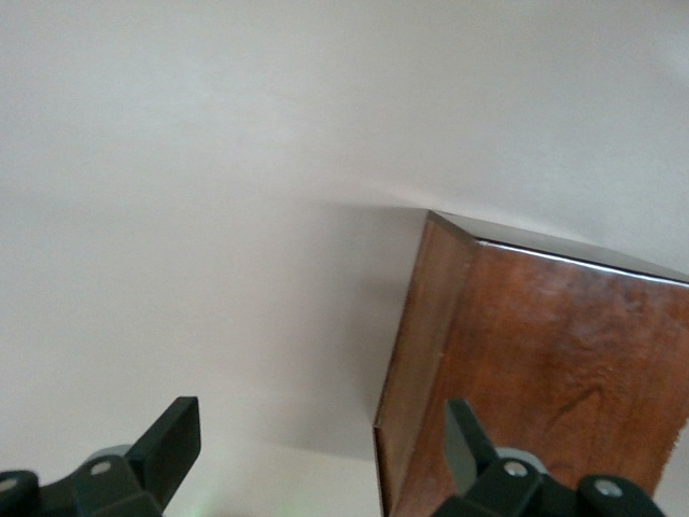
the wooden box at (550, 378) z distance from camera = 0.395 metres
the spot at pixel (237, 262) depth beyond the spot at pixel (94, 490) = 0.489 metres
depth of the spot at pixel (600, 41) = 0.524 metres
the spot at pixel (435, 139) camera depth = 0.550 metres
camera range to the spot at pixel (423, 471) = 0.418 metres
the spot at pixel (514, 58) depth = 0.528 metres
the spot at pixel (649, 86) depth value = 0.536 metres
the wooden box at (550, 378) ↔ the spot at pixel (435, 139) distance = 0.324 metres
